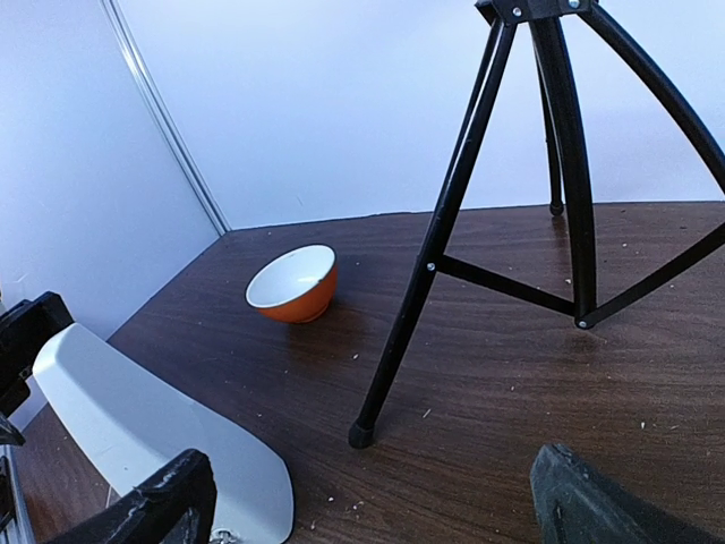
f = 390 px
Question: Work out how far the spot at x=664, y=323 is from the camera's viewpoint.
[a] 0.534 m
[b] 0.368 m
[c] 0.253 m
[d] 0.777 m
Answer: c

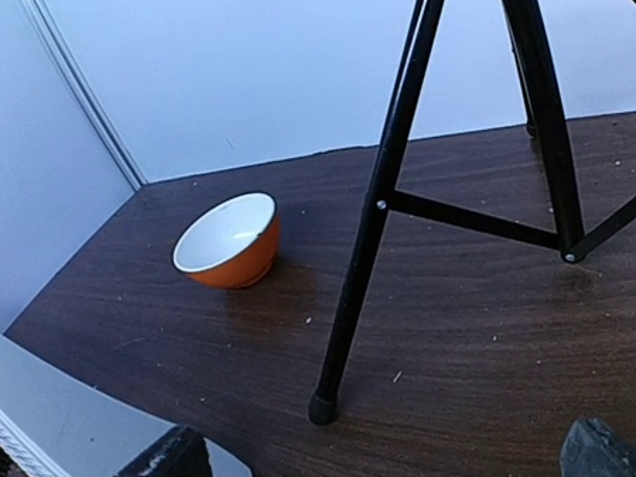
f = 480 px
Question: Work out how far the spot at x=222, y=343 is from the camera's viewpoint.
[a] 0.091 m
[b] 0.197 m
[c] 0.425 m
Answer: c

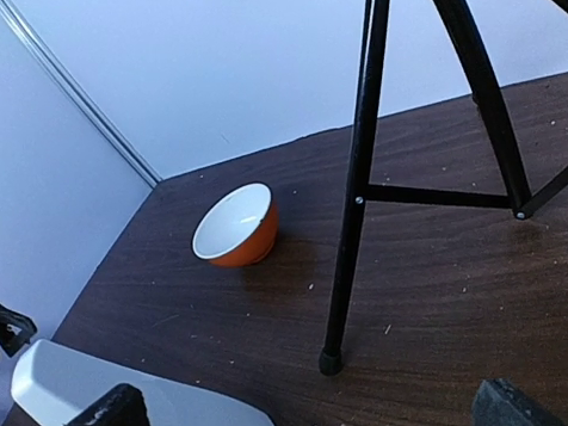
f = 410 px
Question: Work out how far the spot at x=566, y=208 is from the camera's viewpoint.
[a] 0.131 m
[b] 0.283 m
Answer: b

